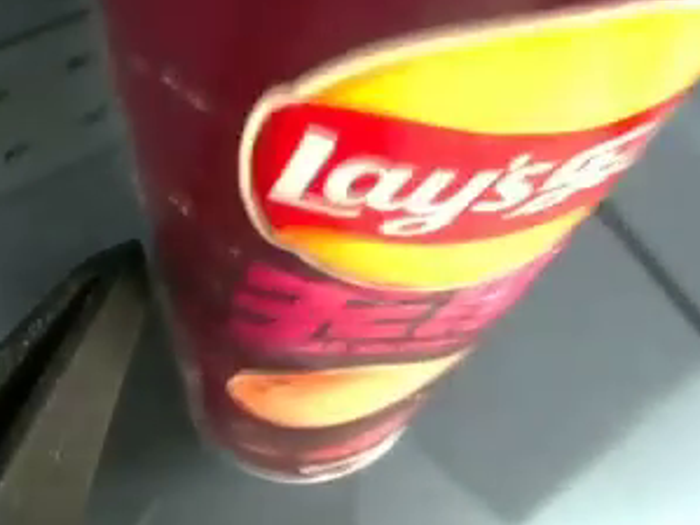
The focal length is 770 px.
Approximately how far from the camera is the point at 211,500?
0.202m

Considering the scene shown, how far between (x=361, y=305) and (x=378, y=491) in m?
0.131

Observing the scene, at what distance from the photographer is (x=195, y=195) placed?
8.4cm

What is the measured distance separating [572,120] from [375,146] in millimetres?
17

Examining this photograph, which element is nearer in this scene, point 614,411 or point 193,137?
point 193,137

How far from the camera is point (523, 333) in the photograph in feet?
0.779

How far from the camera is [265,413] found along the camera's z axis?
0.141 metres

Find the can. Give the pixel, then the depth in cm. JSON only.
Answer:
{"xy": [408, 167], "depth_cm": 6.9}

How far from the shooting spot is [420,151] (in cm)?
6.7

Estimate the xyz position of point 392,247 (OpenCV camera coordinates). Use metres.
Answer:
(0.005, -0.002, 0.081)

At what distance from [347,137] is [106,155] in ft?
0.630

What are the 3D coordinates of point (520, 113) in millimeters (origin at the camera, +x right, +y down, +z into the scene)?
(14, -12, 63)

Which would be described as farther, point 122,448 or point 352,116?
point 122,448

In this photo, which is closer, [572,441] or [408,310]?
[408,310]

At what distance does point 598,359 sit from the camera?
237 mm

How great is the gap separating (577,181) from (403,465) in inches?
6.05

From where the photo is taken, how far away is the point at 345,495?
208 mm

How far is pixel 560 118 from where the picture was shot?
6.4 cm
